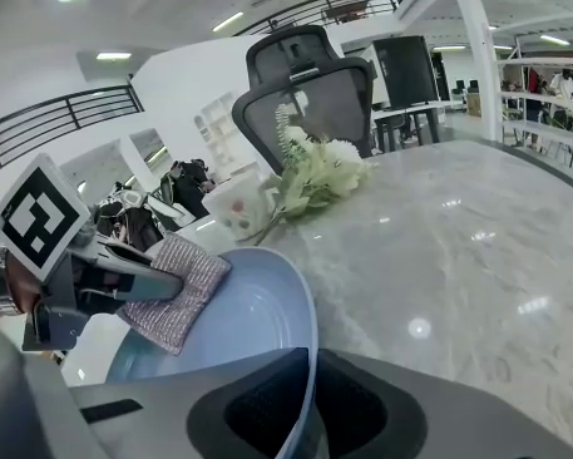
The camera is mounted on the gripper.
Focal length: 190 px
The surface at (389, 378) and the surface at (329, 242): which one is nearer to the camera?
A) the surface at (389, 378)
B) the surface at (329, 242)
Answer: A) the surface at (389, 378)
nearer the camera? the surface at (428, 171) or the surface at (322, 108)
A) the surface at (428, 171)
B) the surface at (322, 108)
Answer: A) the surface at (428, 171)
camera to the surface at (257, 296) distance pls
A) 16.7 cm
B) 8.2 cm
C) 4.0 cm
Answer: A) 16.7 cm
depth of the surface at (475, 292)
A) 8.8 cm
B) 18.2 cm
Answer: A) 8.8 cm
